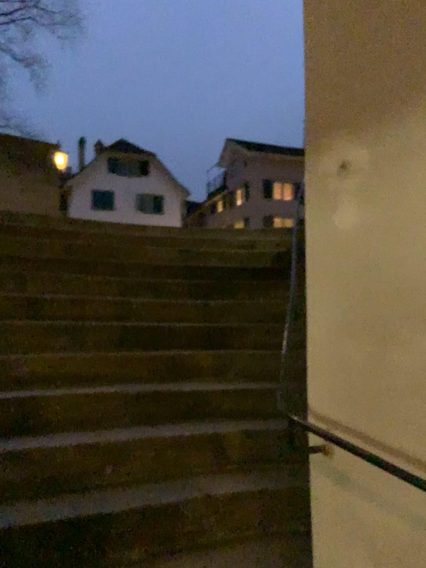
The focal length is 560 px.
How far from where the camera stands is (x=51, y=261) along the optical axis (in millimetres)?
4305

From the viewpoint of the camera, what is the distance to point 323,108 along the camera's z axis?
1704mm

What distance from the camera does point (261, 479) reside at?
2.33 m

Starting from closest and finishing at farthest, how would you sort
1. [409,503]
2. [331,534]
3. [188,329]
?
[409,503] < [331,534] < [188,329]

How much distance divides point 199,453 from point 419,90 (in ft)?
5.76

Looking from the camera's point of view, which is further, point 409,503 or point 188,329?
point 188,329

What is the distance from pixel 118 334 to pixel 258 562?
1.81 meters

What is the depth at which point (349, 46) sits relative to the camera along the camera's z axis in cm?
162

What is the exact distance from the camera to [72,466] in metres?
2.23

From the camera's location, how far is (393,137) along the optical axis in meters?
1.47

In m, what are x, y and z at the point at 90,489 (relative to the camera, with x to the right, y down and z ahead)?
(-0.49, 0.81, 2.18)

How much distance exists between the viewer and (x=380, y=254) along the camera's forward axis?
149 centimetres

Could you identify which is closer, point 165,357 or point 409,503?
point 409,503

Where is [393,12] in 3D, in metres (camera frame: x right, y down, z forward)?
(0.47, -0.71, 1.48)

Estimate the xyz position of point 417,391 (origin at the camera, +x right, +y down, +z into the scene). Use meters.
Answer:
(0.50, 0.26, 1.36)

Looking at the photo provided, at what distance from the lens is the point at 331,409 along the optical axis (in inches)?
63.4

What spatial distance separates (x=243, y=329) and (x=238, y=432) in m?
1.15

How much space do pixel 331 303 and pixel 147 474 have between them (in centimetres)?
118

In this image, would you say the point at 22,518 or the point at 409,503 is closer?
the point at 409,503

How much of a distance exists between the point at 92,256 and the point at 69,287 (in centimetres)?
68

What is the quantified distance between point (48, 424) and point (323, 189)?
158 cm

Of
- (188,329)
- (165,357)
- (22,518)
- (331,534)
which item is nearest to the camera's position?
(331,534)

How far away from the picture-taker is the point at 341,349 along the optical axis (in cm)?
159
